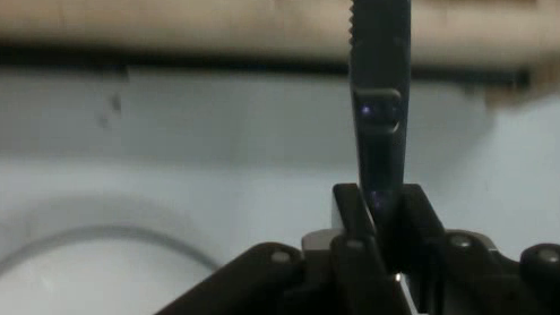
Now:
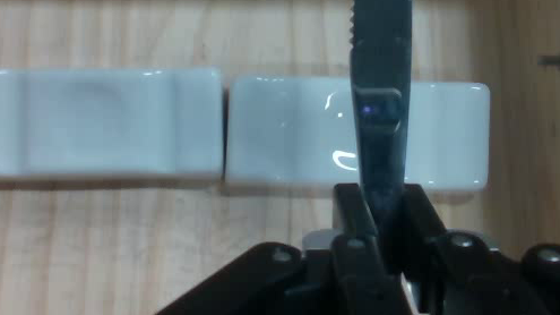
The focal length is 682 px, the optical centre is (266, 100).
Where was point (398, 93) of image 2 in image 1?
moved
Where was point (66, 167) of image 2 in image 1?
out of view
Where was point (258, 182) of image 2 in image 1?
out of view
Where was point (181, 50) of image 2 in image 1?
out of view
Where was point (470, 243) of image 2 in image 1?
on the gripper
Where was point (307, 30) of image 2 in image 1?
out of view
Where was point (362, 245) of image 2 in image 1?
on the gripper
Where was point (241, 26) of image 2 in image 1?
out of view
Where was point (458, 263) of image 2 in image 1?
on the gripper
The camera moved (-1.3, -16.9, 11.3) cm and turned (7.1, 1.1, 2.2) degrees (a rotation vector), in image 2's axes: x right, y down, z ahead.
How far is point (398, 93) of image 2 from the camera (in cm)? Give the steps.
Same point in image 1: it moved, so can't triangulate
Estimated depth ≈ 16.9 cm
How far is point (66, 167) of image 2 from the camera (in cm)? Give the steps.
Same point in image 1: out of view, so can't triangulate
Estimated depth ≈ 27.7 cm
